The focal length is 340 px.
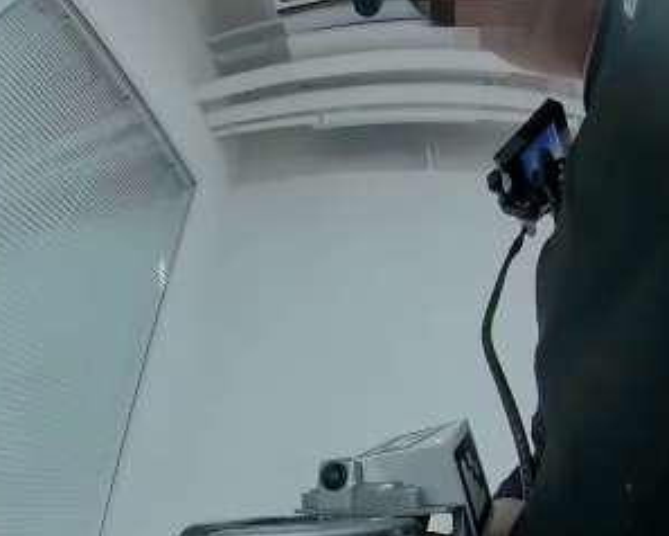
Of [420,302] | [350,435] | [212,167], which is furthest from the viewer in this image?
[212,167]

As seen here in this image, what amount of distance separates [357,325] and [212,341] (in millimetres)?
584

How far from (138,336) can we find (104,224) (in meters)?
0.444

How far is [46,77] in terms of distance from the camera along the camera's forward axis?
2.598 ft

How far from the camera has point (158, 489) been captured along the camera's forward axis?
945 millimetres

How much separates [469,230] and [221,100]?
130.2 cm

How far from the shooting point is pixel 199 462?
1.023m

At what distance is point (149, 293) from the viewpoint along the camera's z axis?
121.6cm

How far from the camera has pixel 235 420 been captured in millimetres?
1131

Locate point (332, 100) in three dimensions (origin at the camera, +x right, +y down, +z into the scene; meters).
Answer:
(0.025, -0.741, 1.588)

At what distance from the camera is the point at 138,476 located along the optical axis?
928mm

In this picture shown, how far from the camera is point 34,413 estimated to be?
612mm

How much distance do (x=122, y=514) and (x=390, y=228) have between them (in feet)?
5.327

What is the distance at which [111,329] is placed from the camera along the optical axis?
979 mm

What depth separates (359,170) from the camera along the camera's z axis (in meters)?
1.832

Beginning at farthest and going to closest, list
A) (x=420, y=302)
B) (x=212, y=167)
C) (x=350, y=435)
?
(x=212, y=167)
(x=420, y=302)
(x=350, y=435)

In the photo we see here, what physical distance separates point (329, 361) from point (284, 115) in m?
1.143

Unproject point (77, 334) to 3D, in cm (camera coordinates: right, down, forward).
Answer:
(-76.5, 16.5, 82.2)

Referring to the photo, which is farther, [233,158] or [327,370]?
[233,158]

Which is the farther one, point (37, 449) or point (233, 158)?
point (233, 158)

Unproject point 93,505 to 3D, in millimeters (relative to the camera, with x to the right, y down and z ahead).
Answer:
(-771, 794, 751)

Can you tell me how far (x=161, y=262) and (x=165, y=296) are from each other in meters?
0.148
